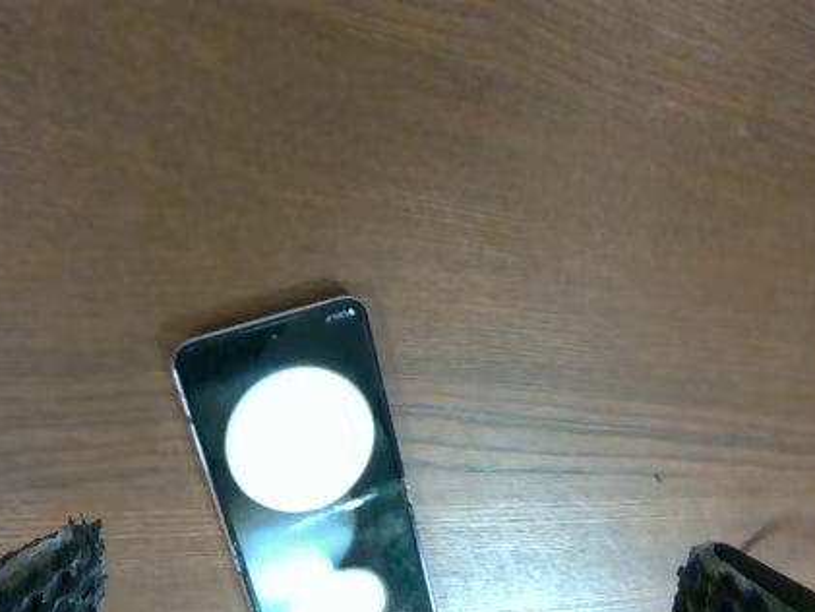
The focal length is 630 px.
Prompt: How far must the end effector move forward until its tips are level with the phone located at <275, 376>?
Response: 13.0 centimetres

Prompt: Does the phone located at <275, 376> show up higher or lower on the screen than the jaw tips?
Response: higher

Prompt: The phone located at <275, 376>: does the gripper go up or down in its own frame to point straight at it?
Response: down

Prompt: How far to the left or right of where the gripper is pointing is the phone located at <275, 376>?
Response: 4.6 centimetres left

